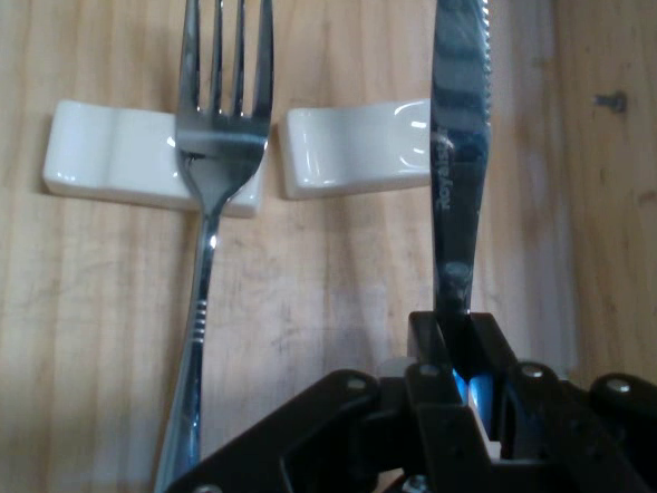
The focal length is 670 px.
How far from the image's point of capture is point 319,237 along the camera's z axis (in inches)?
10.40

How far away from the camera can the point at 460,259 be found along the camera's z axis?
0.173m

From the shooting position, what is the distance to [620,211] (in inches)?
9.71

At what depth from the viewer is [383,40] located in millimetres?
283

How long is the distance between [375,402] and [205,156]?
133mm

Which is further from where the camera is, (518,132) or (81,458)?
(518,132)

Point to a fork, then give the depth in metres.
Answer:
(221, 141), 0.240 metres

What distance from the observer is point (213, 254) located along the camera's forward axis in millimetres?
242

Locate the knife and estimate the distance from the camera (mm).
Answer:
(460, 163), 167 mm

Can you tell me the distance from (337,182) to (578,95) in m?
0.107

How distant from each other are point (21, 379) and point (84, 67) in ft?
0.391

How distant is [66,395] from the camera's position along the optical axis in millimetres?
240

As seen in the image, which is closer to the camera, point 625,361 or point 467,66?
point 467,66

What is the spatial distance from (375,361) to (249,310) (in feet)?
0.171

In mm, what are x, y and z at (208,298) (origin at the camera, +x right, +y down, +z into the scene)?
(-45, 19, 253)

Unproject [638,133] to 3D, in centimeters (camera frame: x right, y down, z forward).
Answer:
(10.8, -4.0, 23.7)

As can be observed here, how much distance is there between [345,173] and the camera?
25.4 cm

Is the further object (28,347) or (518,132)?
(518,132)

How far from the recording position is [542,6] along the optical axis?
29.6cm
